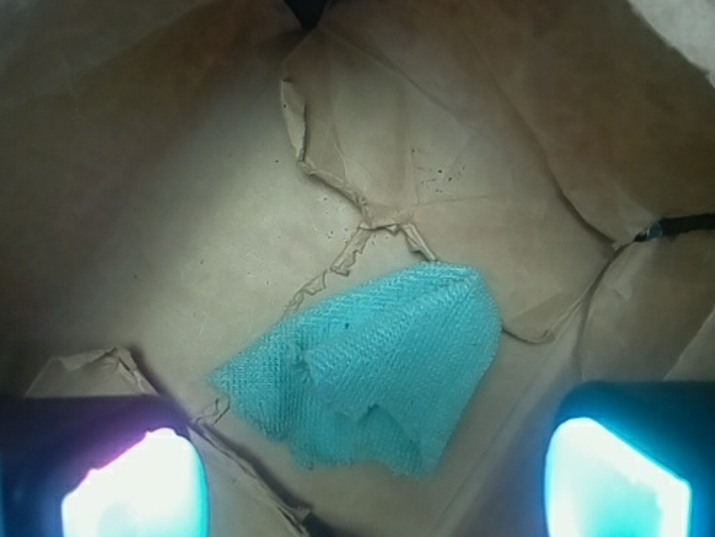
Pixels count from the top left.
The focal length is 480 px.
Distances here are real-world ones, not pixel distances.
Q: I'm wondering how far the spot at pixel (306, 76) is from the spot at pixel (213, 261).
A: ~0.079 meters
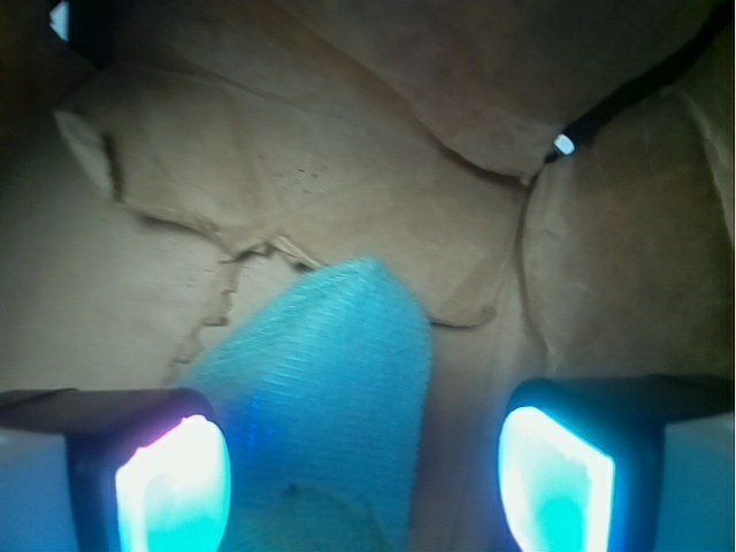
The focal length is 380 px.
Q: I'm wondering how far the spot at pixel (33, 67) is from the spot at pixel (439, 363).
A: ~0.159 meters
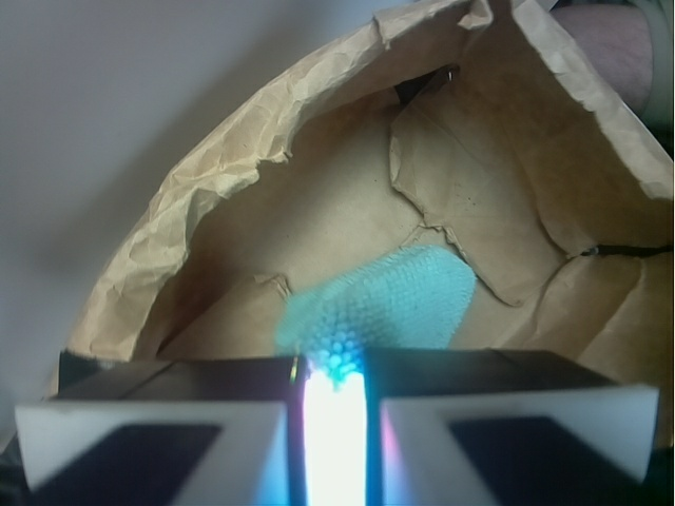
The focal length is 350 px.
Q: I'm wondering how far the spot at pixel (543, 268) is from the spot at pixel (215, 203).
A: ~0.210 meters
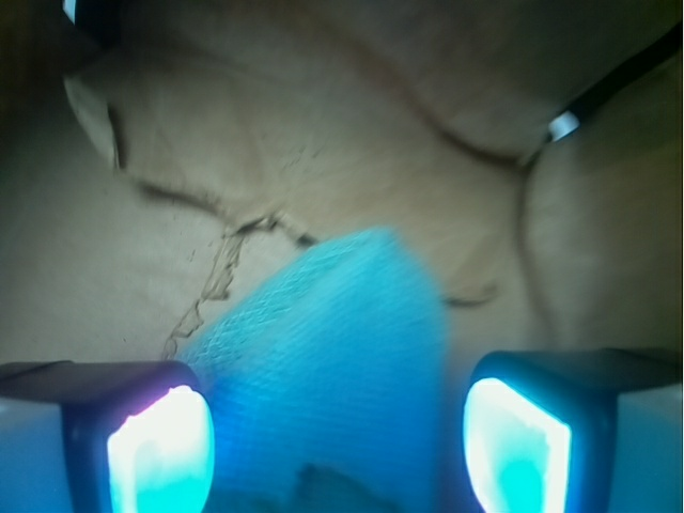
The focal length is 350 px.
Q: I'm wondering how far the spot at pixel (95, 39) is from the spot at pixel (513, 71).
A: ~0.135 meters
